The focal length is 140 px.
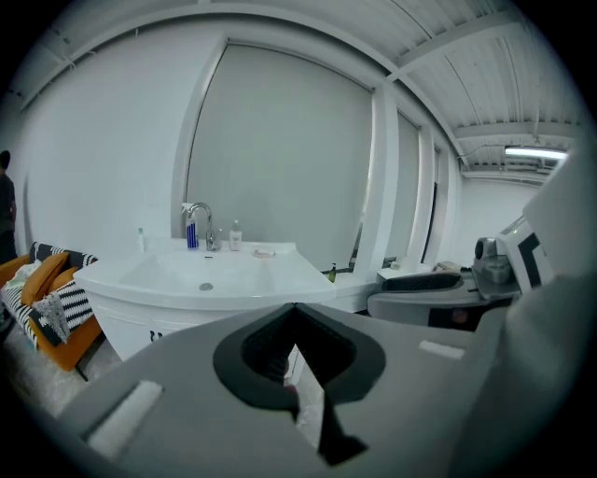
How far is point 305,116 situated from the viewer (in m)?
0.951

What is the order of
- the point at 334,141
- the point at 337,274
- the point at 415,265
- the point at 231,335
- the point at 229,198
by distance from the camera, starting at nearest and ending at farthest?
the point at 231,335
the point at 229,198
the point at 334,141
the point at 337,274
the point at 415,265

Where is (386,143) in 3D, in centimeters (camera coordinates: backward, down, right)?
(-107.0, -90.9, 87.6)

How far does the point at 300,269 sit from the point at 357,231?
3.189 feet

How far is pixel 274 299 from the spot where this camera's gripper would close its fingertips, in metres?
0.338

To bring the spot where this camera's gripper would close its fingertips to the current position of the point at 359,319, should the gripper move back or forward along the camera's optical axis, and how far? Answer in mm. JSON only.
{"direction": "back", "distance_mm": 34}

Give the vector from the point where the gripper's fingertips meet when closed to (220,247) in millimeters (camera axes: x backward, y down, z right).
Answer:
(-638, 7, -437)

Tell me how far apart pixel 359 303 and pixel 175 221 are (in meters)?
1.724

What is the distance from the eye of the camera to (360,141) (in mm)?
1170

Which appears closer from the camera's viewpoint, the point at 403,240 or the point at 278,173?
the point at 278,173

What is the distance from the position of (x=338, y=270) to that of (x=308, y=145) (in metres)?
1.205

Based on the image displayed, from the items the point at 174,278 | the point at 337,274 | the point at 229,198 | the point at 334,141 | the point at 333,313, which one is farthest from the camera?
the point at 337,274

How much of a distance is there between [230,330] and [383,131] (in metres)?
1.766

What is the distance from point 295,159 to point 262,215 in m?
0.503

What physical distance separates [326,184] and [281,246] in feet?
2.202

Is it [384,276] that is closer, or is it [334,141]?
[384,276]

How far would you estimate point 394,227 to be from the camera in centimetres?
151.3

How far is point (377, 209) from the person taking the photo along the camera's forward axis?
3.980 ft

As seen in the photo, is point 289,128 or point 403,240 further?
point 403,240

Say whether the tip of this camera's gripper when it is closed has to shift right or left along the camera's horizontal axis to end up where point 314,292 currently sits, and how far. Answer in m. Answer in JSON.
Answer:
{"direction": "right", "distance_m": 0.056}

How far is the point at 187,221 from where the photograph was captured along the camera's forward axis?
24.30 inches

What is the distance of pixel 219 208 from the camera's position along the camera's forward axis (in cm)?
89.8

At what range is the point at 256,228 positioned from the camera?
1.019 metres

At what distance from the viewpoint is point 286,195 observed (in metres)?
1.047

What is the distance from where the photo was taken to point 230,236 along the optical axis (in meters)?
0.733

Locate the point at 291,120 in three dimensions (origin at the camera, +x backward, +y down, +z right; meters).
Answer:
(-0.927, -0.922, -0.034)

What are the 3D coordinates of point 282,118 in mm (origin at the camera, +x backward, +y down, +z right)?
(-898, -928, -105)
